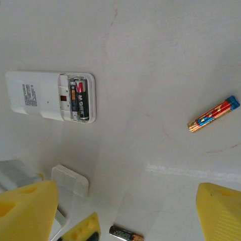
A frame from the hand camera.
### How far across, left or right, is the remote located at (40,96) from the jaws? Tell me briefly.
Maybe 10 cm left.

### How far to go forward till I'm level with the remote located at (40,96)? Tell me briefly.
14 cm ahead.

